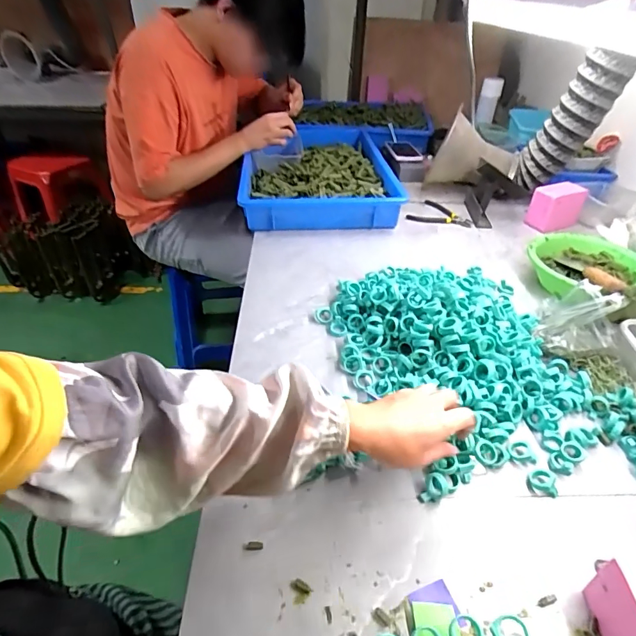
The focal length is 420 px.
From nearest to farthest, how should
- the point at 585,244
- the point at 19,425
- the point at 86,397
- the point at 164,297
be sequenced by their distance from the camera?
1. the point at 19,425
2. the point at 86,397
3. the point at 585,244
4. the point at 164,297

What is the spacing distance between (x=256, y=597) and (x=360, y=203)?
0.76 meters

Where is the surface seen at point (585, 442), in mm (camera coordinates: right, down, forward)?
(326, 152, 511)

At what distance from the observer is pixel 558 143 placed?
0.99 m

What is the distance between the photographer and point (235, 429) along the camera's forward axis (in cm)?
35.4

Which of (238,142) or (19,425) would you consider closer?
(19,425)

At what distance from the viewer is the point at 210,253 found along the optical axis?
1.19 meters

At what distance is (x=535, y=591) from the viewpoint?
0.39 meters

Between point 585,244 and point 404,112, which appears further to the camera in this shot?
point 404,112

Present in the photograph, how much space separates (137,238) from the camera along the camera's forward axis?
4.174 feet

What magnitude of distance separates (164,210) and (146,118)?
0.24 metres

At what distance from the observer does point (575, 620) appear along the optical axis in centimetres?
37.0

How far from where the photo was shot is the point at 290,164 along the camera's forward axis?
1143mm

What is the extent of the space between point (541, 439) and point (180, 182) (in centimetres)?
99.0

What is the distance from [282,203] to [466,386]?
1.873 ft

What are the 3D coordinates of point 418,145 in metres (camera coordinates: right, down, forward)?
(0.325, -0.556, 1.352)

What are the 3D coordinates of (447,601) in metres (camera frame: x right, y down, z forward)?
(0.117, 0.257, 0.379)

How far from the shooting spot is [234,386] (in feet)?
1.25

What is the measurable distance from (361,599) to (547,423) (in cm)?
31.5

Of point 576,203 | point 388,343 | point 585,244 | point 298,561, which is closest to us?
point 298,561

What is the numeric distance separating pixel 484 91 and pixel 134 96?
111.4cm

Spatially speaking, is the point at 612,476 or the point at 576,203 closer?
the point at 612,476

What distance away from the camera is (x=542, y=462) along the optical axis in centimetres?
49.9
